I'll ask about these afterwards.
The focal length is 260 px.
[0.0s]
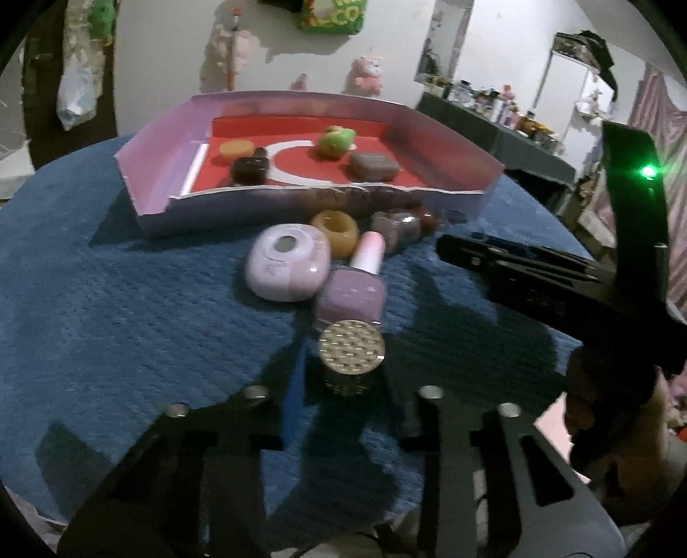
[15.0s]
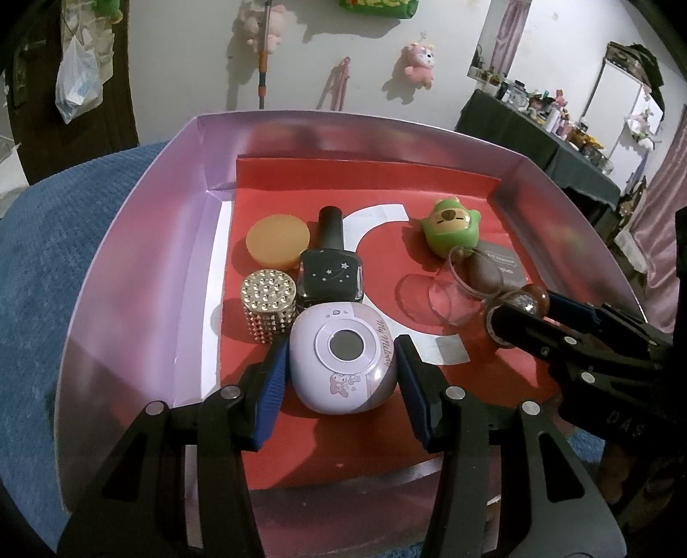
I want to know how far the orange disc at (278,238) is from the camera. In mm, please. 150
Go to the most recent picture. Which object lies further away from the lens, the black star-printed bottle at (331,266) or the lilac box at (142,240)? black star-printed bottle
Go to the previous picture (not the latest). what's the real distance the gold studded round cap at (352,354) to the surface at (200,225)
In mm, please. 134
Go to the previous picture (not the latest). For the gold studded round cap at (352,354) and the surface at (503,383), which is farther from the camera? surface at (503,383)
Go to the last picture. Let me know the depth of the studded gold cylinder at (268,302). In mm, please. 111
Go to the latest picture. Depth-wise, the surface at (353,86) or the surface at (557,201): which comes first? surface at (557,201)
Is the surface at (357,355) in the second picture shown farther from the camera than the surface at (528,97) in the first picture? nope
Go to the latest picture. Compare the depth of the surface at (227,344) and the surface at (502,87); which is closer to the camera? surface at (227,344)
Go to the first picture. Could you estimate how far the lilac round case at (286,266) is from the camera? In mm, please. 133
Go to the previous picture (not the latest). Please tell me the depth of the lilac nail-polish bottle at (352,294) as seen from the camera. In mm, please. 134
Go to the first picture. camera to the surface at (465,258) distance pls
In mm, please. 151
